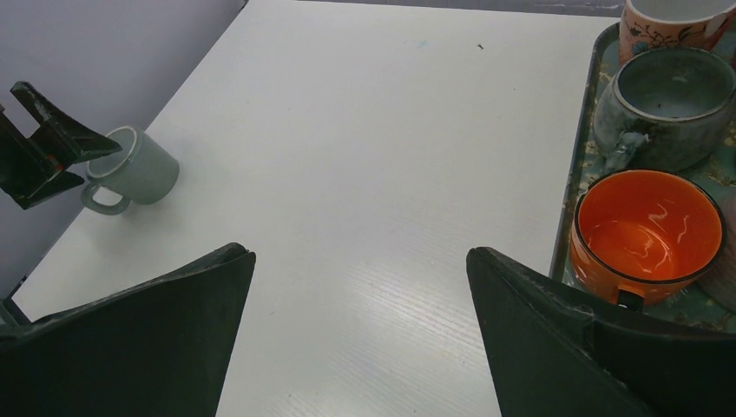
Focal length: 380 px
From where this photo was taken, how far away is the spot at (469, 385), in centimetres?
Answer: 32.9
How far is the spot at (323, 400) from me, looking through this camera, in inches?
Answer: 14.4
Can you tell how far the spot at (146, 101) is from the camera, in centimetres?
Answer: 73.0
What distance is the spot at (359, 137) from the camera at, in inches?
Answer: 19.9
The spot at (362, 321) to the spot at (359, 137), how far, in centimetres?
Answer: 24.1
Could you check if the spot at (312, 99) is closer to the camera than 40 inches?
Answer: yep
